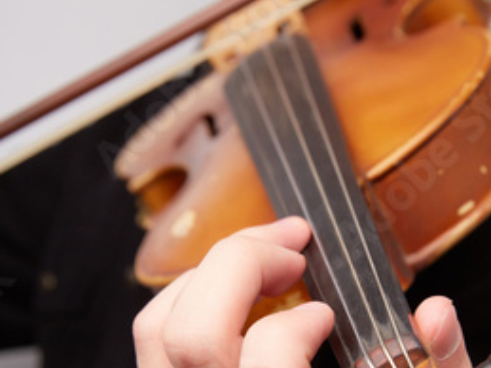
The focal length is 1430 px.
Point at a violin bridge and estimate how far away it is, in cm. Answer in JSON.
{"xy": [253, 29], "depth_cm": 58.0}
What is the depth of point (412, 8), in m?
0.572
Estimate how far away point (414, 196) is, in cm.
45.6
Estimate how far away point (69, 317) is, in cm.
67.5
